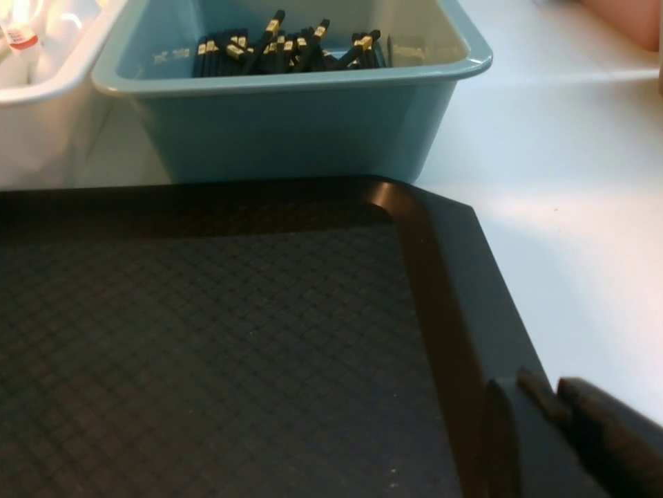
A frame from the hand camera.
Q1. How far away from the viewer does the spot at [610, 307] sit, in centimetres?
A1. 33.4

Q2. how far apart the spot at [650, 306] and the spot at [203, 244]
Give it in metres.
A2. 0.248

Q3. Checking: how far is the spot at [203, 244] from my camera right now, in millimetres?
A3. 371

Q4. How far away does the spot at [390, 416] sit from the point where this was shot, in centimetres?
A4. 27.2

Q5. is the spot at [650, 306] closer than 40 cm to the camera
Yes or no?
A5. yes

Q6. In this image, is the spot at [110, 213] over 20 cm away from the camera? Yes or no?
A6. yes

